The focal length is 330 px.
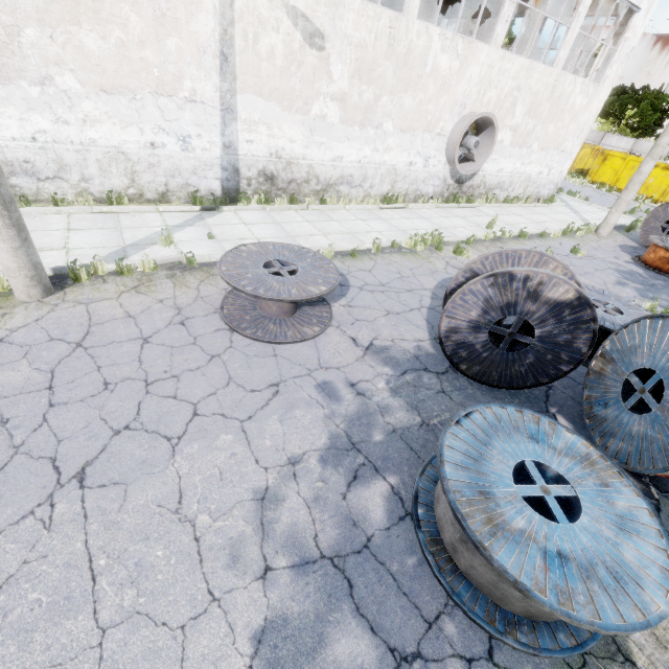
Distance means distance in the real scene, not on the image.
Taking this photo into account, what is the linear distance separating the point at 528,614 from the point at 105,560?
3764 millimetres

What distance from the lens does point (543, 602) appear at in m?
2.43

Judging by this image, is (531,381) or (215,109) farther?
(215,109)

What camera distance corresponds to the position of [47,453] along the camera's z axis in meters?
3.57

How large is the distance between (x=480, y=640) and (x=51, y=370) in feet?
18.6

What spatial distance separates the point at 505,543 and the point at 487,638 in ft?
3.21

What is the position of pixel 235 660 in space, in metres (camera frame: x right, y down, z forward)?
(-0.76, 2.50, 2.57)

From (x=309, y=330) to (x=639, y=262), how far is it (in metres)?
13.8

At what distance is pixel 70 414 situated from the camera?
396 centimetres

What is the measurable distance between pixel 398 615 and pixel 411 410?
8.01ft

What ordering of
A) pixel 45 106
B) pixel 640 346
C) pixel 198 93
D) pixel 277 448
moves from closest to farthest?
pixel 277 448, pixel 640 346, pixel 45 106, pixel 198 93

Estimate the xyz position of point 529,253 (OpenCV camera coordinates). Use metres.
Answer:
(2.96, -1.23, 5.07)

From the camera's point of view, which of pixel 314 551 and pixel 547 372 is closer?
pixel 314 551

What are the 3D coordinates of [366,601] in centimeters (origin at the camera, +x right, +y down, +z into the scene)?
(29, 239, 300)

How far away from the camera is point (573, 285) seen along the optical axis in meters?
4.35

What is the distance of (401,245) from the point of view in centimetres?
1002

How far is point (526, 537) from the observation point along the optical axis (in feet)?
9.19

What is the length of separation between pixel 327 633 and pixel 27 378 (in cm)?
454

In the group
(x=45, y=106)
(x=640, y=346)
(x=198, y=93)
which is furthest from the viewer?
(x=198, y=93)

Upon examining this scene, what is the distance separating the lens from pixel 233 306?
612 centimetres

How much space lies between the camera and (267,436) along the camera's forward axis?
4.16 metres

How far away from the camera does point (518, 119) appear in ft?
47.4

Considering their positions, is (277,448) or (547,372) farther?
(547,372)
